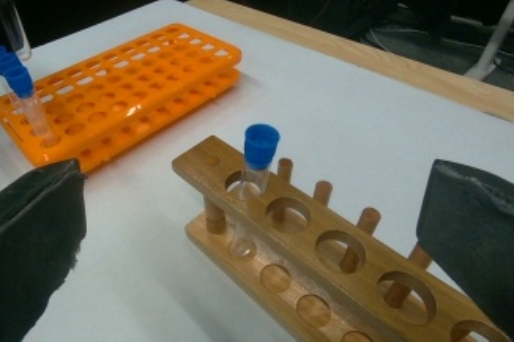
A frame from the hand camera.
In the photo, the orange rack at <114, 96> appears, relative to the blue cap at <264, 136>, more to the left.
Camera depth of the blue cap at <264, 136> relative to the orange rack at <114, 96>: closer.
